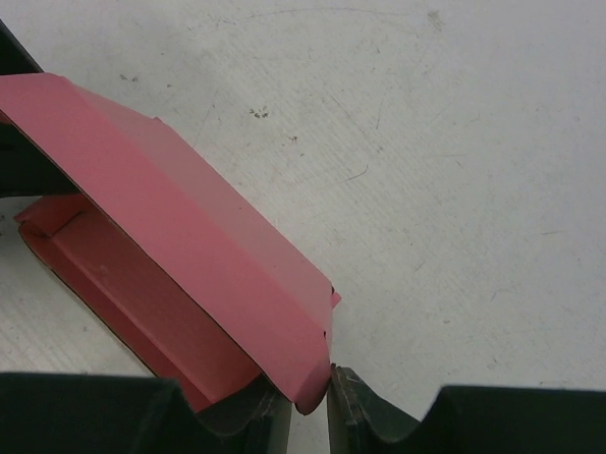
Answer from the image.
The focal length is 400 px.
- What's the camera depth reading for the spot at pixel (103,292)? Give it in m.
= 0.184
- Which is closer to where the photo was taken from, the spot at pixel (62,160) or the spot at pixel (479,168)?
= spot at pixel (62,160)
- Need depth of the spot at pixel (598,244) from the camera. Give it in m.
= 0.275
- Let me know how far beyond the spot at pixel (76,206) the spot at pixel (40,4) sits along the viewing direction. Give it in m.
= 0.037
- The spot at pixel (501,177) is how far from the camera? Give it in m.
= 0.272
